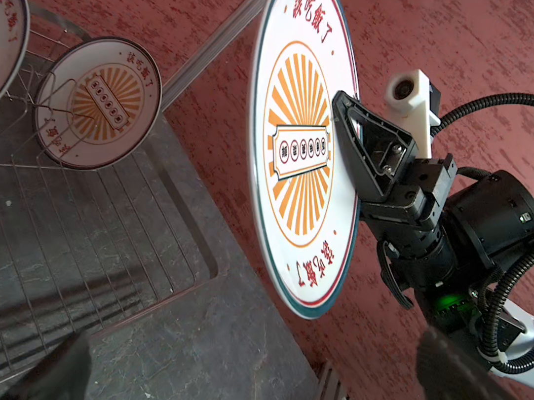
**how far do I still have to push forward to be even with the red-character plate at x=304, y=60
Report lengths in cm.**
13.5 centimeters

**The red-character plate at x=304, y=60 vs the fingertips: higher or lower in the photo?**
Higher

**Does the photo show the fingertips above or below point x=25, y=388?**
Above

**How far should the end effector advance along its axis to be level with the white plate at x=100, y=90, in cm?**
38.3 centimeters

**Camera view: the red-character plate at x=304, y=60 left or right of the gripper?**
Right

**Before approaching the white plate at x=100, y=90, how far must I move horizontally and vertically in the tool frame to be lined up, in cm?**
20.7 centimeters to the left, 3.9 centimeters down

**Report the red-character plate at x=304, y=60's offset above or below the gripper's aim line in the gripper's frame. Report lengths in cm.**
4.8 centimeters up

